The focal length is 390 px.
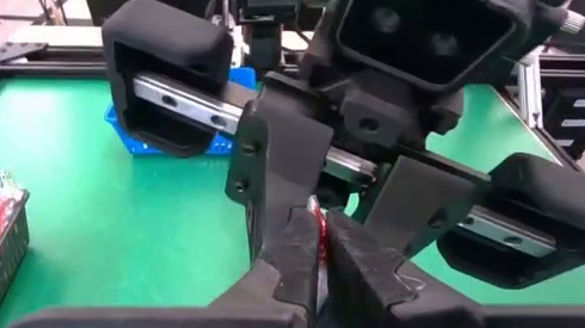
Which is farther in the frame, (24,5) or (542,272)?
(24,5)

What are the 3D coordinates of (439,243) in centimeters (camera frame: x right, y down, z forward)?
(6.3, 3.4, 16.6)

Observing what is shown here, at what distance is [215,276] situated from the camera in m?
0.323

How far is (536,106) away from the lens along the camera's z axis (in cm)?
52.7

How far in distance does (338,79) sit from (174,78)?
0.060 m

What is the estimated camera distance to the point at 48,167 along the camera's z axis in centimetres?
40.1

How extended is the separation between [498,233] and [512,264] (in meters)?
0.031

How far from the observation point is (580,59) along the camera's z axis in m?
0.639

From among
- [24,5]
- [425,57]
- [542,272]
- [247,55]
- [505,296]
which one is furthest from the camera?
[24,5]

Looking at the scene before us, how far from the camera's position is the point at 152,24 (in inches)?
4.77

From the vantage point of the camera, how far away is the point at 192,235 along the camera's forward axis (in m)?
0.351

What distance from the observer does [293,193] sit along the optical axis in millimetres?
119

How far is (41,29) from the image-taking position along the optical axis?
0.617m

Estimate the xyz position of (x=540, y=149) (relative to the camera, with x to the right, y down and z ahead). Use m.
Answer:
(0.309, -0.018, 0.485)

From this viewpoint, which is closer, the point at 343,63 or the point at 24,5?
the point at 343,63

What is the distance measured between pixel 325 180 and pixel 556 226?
3.34 inches

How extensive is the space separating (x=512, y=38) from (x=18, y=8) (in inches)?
139.85

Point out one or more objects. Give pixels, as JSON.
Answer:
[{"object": "small candy", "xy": [322, 235]}]
